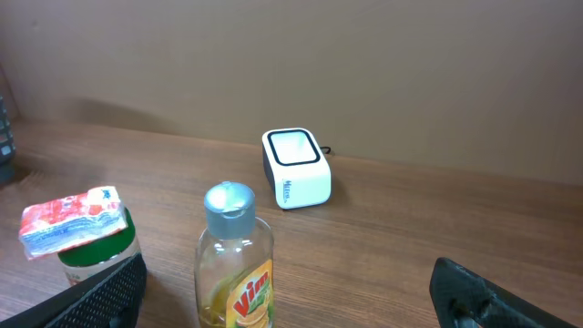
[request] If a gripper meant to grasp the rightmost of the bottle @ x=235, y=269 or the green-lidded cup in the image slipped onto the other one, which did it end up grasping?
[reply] The green-lidded cup.
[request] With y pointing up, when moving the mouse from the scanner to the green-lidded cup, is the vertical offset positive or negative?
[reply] Negative.
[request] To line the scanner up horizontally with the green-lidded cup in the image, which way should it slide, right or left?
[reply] Left.
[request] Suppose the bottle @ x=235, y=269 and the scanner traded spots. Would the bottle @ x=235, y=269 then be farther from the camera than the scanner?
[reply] Yes.
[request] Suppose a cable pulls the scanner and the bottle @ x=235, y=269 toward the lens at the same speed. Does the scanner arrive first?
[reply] No.
